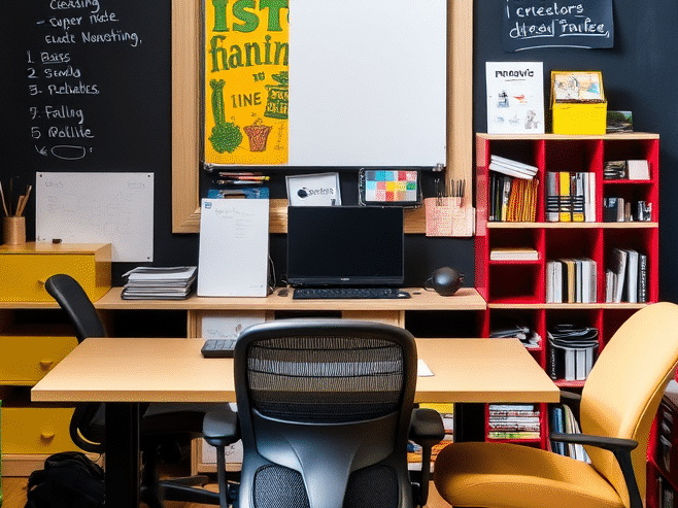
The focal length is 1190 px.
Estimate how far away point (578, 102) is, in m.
4.975
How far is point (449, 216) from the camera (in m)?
5.133
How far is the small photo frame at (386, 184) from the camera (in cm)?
513.7
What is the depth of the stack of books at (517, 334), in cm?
488.3
